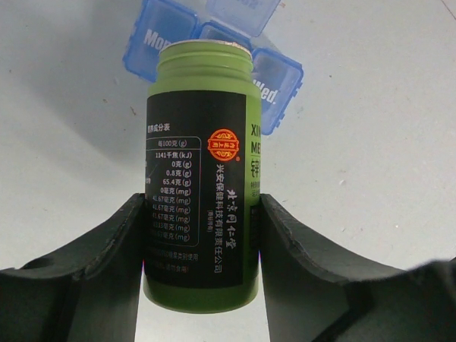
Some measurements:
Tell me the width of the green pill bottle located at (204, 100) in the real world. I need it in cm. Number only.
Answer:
4.5
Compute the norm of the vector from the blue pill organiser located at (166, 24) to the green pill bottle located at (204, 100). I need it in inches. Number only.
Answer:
2.4
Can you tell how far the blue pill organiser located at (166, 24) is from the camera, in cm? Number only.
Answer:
15.8
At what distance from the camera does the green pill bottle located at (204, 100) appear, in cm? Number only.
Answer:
12.0
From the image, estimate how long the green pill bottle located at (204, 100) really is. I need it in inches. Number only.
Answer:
4.0
